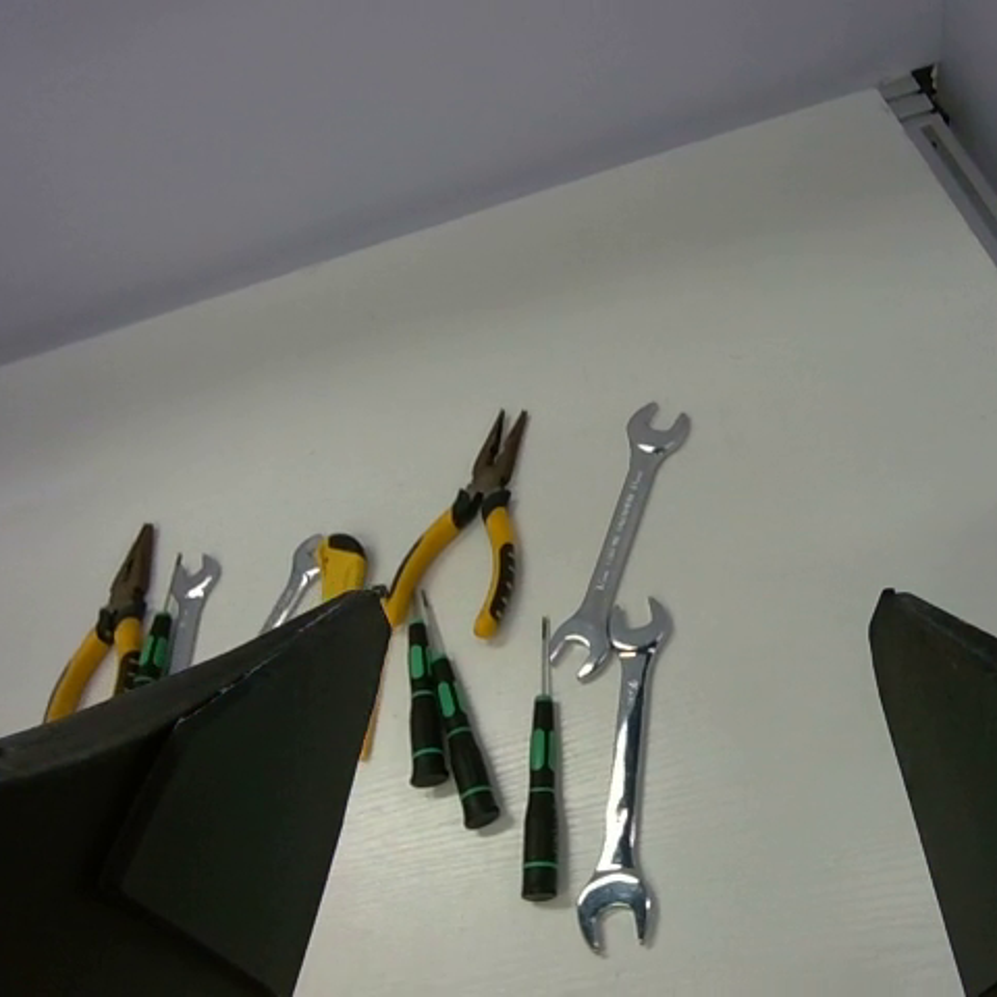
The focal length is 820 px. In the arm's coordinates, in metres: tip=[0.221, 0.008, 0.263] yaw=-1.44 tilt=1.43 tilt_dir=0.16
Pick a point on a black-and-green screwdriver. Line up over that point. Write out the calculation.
Black-and-green screwdriver: pixel (543, 809)
Going straight down, the gripper lands at: (762, 850)
Error right in the picture ~ -0.101 m
Error up in the picture ~ 0.020 m
Picture right, in the arm's axes = (cos(yaw), sin(yaw)) = (cos(-1.44), sin(-1.44)) = (0.130, -0.991)
Picture up, in the arm's axes = (-sin(yaw), cos(yaw)) = (0.991, 0.130)
Move = error right * picture right + error up * picture up = -0.101 * (0.130, -0.991) + 0.020 * (0.991, 0.130) = (0.007, 0.103) m
New position = tip + move = (0.221, 0.008) + (0.007, 0.103) = (0.228, 0.111) m
Distance to move = sqrt(0.007**2 + 0.103**2) = 0.103 m
Lined up already (within 0.02 m)? 0.103 >= 0.02, so no
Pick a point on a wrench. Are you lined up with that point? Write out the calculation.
Wrench: pixel (617, 883)
Going straight down, the gripper lands at: (762, 850)
Error right in the picture ~ -0.066 m
Error up in the picture ~ -0.012 m
Picture right, in the arm's axes = (cos(yaw), sin(yaw)) = (cos(-1.44), sin(-1.44)) = (0.130, -0.991)
Picture up, in the arm's axes = (-sin(yaw), cos(yaw)) = (0.991, 0.130)
Move = error right * picture right + error up * picture up = -0.066 * (0.130, -0.991) + (-0.012) * (0.991, 0.130) = (-0.020, 0.064) m
New position = tip + move = (0.221, 0.008) + (-0.020, 0.064) = (0.201, 0.072) m
Distance to move = sqrt((-0.020)**2 + 0.064**2) = 0.067 m
Lined up (within 0.02 m)? 0.067 >= 0.02, so no
